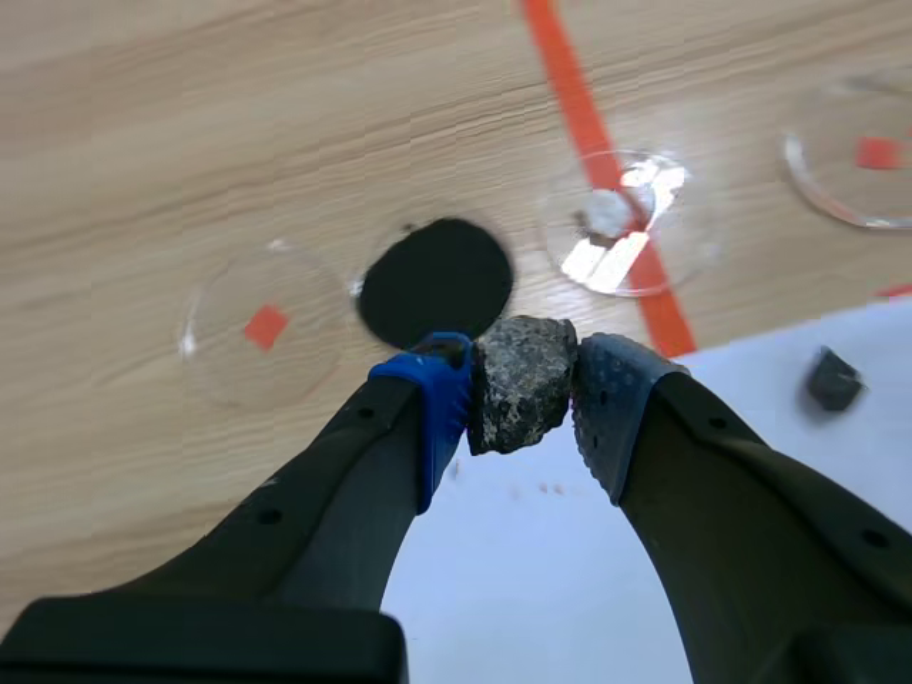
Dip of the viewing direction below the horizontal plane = 70 deg
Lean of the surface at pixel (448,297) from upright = 87 deg
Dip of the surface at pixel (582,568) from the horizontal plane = 0 deg
